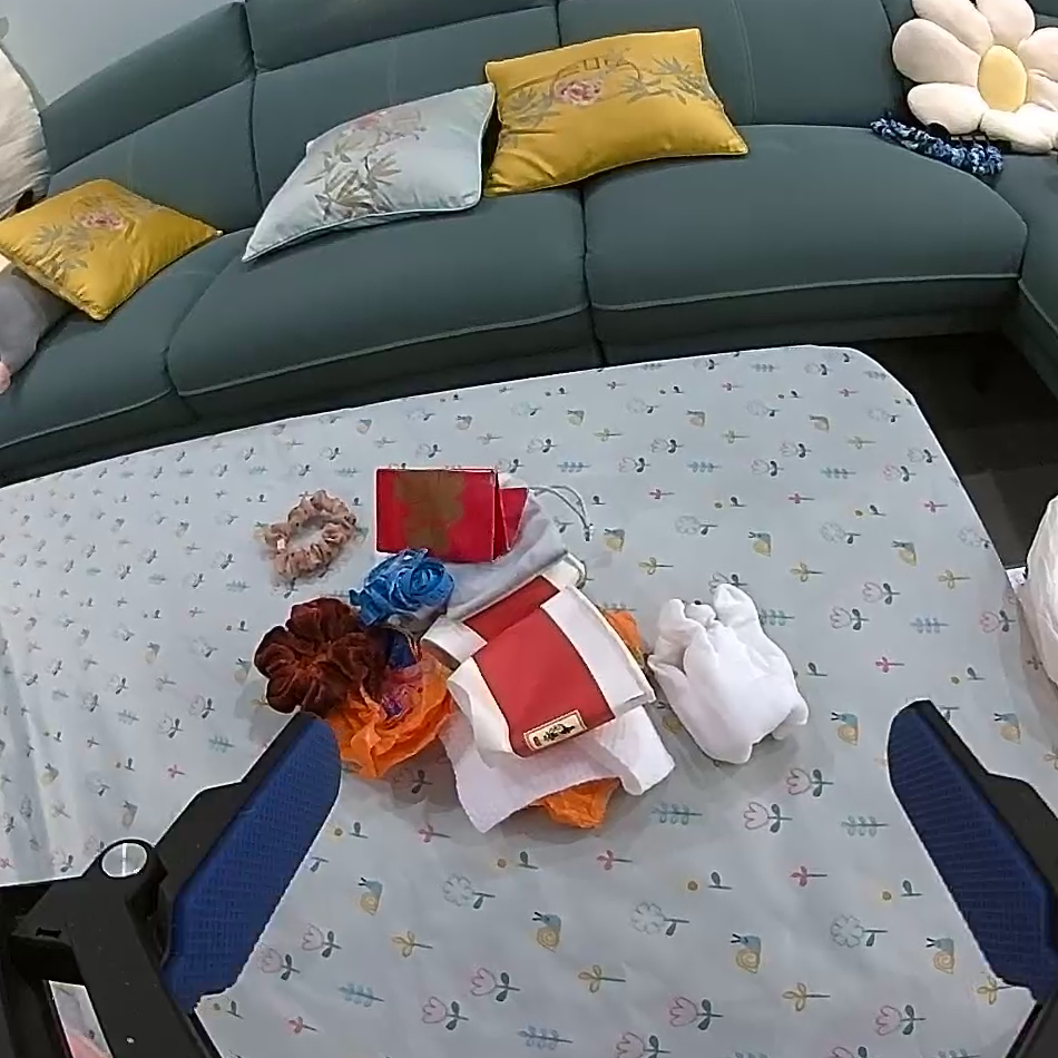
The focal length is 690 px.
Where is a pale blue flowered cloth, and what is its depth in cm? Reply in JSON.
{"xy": [738, 982], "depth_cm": 26.4}
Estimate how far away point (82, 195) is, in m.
1.051
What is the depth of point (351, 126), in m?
1.062
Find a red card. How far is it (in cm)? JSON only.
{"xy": [460, 515], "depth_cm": 39.3}
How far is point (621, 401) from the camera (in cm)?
56.8
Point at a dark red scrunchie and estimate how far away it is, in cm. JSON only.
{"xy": [324, 655], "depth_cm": 39.0}
